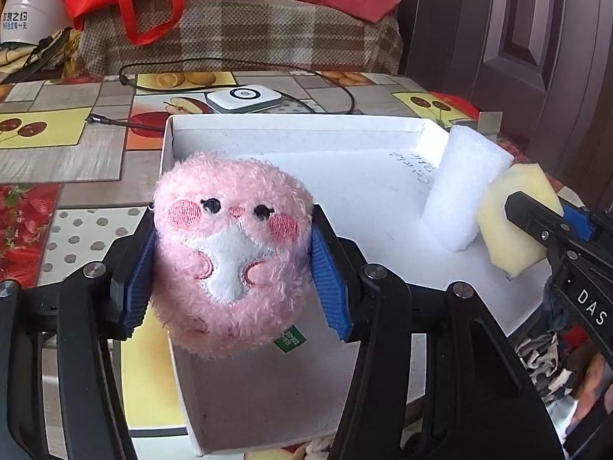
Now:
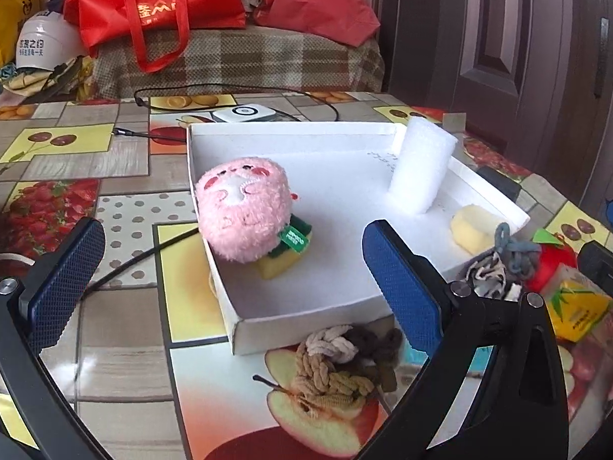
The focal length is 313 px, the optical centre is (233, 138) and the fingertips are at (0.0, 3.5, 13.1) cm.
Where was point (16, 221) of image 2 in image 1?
out of view
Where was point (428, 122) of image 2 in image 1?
[472, 132]
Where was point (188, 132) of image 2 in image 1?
[168, 127]
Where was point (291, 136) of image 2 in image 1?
[299, 131]
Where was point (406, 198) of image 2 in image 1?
[442, 229]
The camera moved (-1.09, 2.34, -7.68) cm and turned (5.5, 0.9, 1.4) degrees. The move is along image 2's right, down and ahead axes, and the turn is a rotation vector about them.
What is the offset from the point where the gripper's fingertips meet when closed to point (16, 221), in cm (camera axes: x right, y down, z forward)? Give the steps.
Same point in image 1: out of view, so can't triangulate
Depth by eye ~ 23.3 cm
Right of the camera ~ -20.3 cm
Down from the camera ~ 7.8 cm
Offset = (right, down, depth) - fingertips = (-20.3, 7.8, 23.3) - (0.0, 3.5, 13.1) = (-20.3, 4.3, 10.2) cm
Between the fingers? no
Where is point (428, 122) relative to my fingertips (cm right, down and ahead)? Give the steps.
Same point in image 1: (472, 132)
Lens distortion: too large to triangulate
Depth by eye ~ 26.6 cm
Right of the camera ~ 19.2 cm
Down from the camera ~ -1.5 cm
Offset = (right, down, depth) - fingertips = (19.2, -1.5, 26.6) - (0.0, 3.5, 13.1) = (19.2, -5.0, 13.5) cm
Between the fingers? no
